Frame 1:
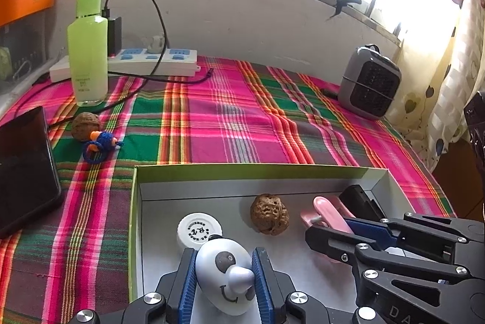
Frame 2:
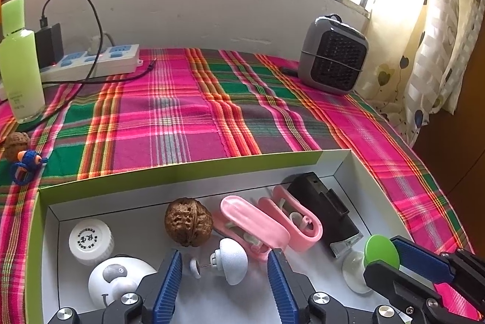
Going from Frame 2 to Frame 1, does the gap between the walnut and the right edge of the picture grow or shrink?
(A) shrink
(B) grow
(A) shrink
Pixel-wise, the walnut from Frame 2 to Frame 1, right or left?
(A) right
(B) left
(A) right
